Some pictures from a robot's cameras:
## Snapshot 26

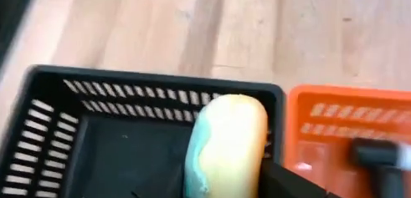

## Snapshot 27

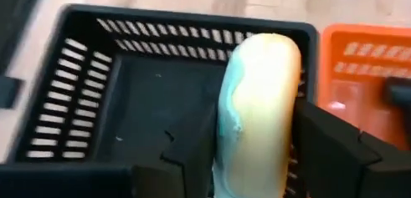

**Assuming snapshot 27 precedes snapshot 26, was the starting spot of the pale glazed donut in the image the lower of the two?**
no

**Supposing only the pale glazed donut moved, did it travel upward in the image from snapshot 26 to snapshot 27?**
yes

